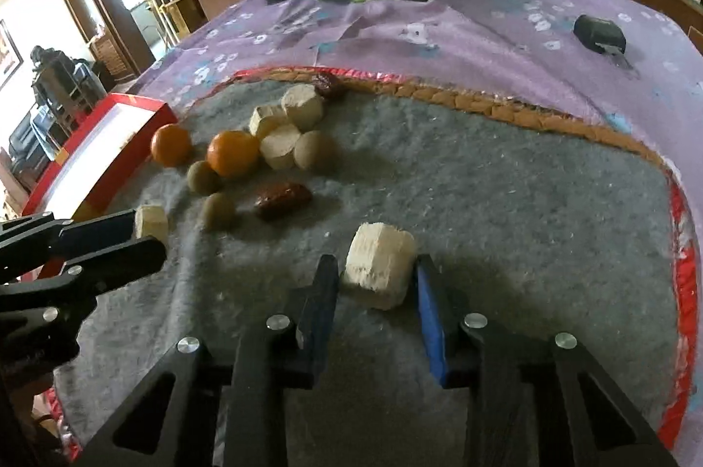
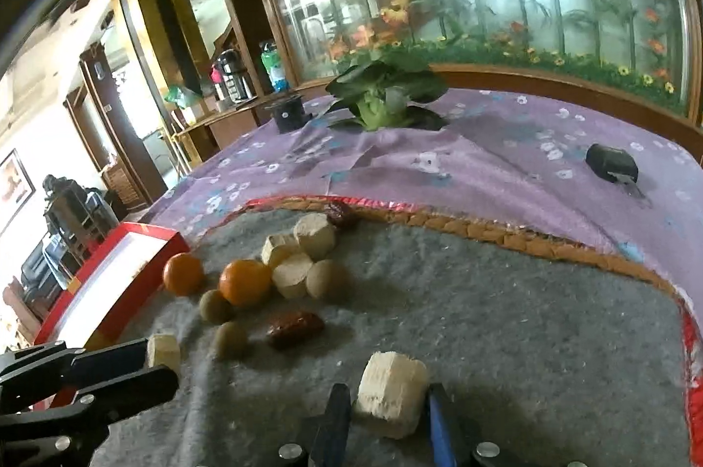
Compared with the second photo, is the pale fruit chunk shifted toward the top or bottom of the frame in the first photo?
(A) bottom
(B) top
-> B
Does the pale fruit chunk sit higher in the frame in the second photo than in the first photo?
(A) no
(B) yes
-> A
